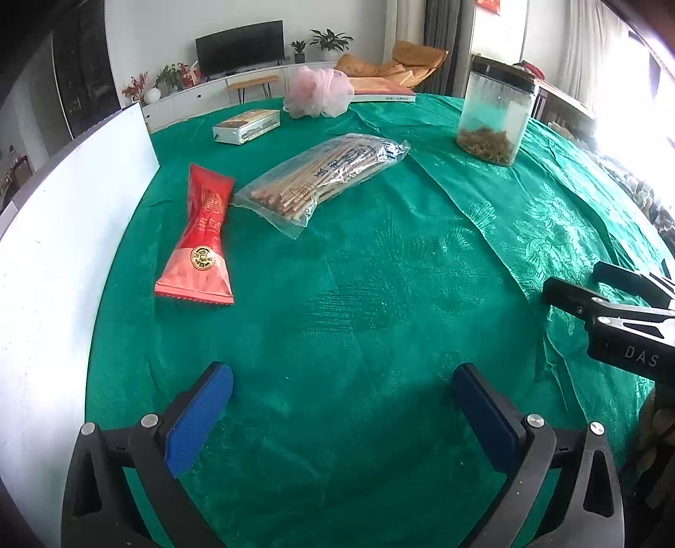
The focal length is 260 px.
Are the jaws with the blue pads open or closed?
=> The jaws are open, with a wide gap between them.
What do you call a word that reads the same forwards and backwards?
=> A word that reads the same both ways is called a palindrome.
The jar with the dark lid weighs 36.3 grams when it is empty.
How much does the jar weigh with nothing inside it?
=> The empty jar weighs 36.3 grams.
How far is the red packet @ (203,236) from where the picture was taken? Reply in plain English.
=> The range from the camera to the red packet @ (203,236) is 0.130 metres.
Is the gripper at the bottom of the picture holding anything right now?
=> No, nothing
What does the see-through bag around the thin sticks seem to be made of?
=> It seems to be made of clear plastic.
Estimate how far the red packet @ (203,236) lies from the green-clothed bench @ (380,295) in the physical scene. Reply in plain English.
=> The red packet @ (203,236) lies at a distance from the green-clothed bench @ (380,295) of about 0.105 metres.
